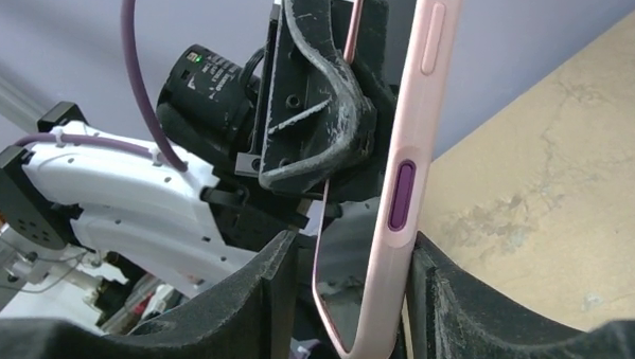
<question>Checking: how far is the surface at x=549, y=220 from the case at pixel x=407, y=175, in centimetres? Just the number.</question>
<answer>37.0</answer>
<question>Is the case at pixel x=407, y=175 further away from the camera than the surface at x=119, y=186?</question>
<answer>no</answer>
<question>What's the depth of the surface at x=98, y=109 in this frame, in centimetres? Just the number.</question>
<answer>70.4</answer>
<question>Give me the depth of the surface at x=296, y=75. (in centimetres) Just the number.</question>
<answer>20.9</answer>
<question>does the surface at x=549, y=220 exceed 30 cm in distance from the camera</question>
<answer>yes</answer>
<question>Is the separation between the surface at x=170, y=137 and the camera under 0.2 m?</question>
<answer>no</answer>
